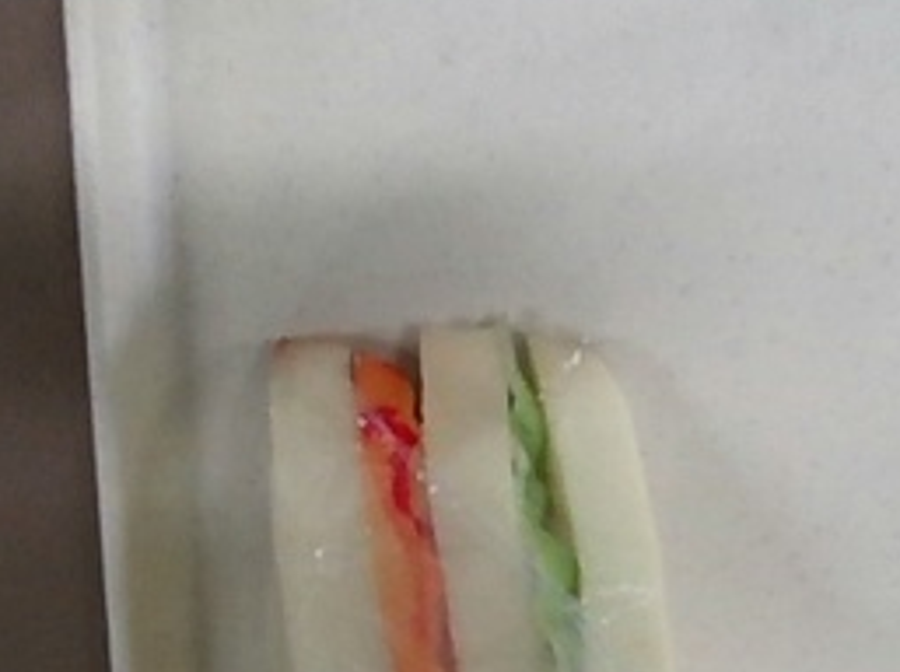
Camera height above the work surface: 19.6 centimetres
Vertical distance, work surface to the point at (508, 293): 0.0 centimetres
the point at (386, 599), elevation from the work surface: 3.6 centimetres
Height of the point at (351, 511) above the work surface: 2.5 centimetres
